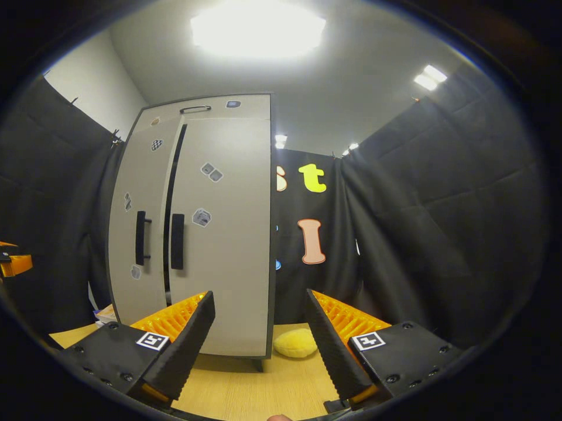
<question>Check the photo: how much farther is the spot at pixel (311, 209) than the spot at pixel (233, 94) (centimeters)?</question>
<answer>68.3cm.</answer>
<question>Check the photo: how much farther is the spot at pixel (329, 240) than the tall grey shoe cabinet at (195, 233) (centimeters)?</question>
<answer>80.4cm.</answer>
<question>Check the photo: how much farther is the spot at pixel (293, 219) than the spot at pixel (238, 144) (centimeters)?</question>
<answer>71.3cm.</answer>
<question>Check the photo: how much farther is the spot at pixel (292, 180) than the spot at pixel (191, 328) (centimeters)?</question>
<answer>121.2cm.</answer>
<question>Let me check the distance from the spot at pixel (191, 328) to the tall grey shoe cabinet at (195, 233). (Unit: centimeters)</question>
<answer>35.0cm.</answer>
